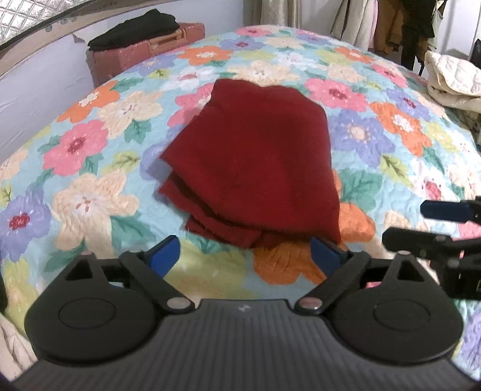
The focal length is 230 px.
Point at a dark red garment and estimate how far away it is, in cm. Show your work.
Pixel: (255, 162)
Edges: (169, 166), (331, 159)
Size in pixels = sqrt((331 - 169)**2 + (166 - 159)**2) = 162 px
Actual size ~ 20.1 cm
Depth = focal length * actual size / size in pixels = 230 * 20.1 / 162 = 28.5 cm
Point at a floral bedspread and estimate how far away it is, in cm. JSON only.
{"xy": [90, 144], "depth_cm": 35.2}
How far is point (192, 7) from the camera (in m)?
0.912
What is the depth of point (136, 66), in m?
0.542
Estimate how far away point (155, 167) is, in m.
0.315
